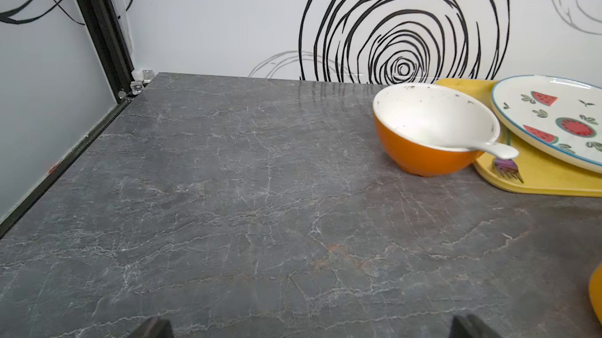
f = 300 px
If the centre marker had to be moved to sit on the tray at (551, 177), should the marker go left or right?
right
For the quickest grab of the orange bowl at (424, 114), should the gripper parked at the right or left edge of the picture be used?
right
